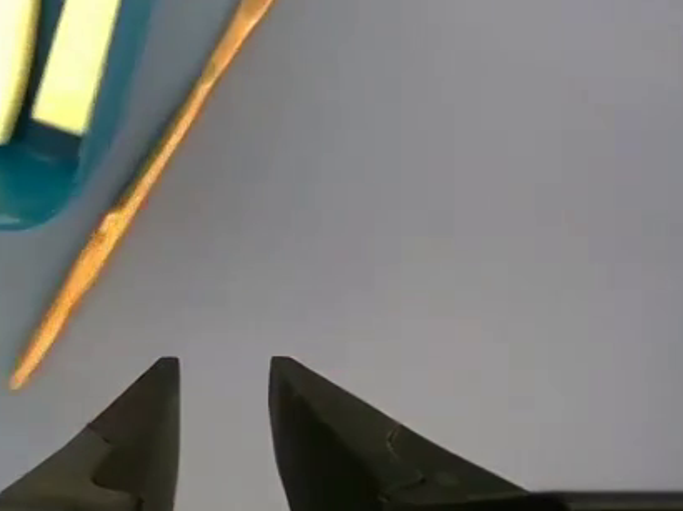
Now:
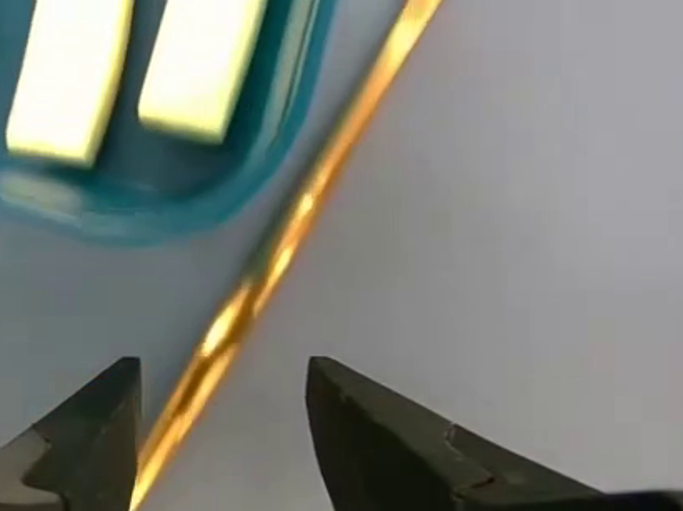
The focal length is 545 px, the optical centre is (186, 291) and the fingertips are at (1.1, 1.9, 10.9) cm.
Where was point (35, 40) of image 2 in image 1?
out of view
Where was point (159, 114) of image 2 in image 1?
[48, 108]
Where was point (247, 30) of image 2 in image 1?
[106, 36]
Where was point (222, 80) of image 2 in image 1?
[90, 78]
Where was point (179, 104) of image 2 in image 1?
[62, 100]
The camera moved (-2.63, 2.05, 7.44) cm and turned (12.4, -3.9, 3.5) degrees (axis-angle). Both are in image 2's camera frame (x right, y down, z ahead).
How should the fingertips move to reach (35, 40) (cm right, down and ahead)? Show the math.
In image 1: out of view, so can't triangulate
Depth ≈ 11.6 cm
Right of the camera = (x − centre x) × depth ÷ focal length = (35 − 186) × 11.6 ÷ 545 = -3.2 cm
Down from the camera = (y − centre y) × depth ÷ focal length = (40 − 291) × 11.6 ÷ 545 = -5.3 cm
Offset = (right, down, depth) − fingertips = (-3.2, -5.3, 11.6) − (1.1, 1.9, 10.9) = (-4.3, -7.2, 0.7) cm
Between the fingers? no
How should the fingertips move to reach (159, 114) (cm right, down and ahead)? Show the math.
In image 1: (48, 108)
Lens distortion: small
Corrected for the turn = (48, 108) rotated by (-12.4, 3.9, -3.5) degrees = (85, 241)
Disparity in y = 241 − 114 = 127 px
Pixels from centre = 241 − 291 = -50 px
Depth = (focal length × move down − pixels from centre × move ahead) ÷ disparity = (545 × 2.05 − (-50) × 7.44) ÷ 127 = (1117.25 − (-372)) ÷ 127 = 1489.25 ÷ 127 = 11.7 cm
Right of the camera = (x − centre x) × depth ÷ focal length = (159 − 186) × 11.7 ÷ 545 = -0.6 cm
Down from the camera = (y − centre y) × depth ÷ focal length = (114 − 291) × 11.7 ÷ 545 = -3.8 cm
Offset = (right, down, depth) − fingertips = (-0.6, -3.8, 11.7) − (1.1, 1.9, 10.9) = (-1.7, -5.7, 0.8) cm
Between the fingers? no
